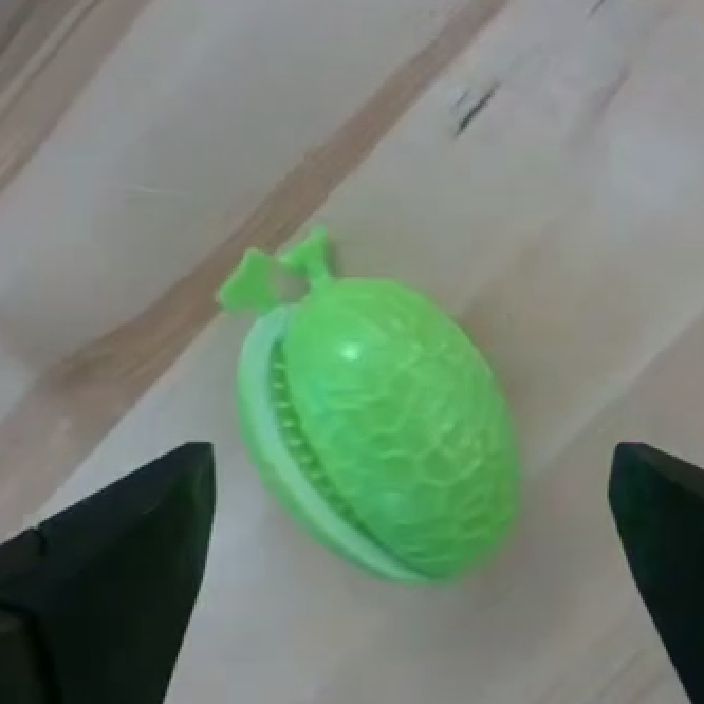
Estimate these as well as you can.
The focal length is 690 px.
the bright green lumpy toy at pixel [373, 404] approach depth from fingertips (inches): 1.1
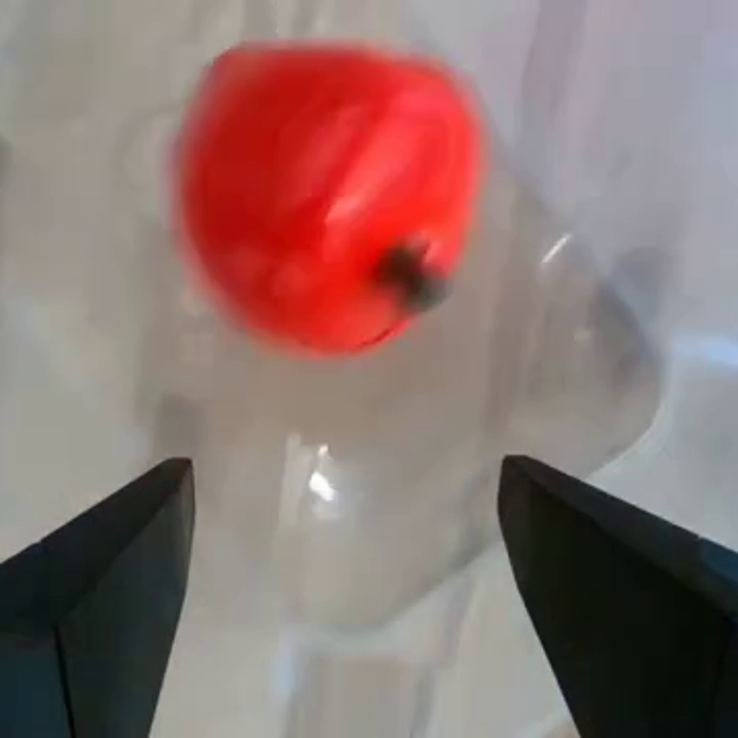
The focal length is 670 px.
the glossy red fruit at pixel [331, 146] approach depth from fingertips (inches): 0.4
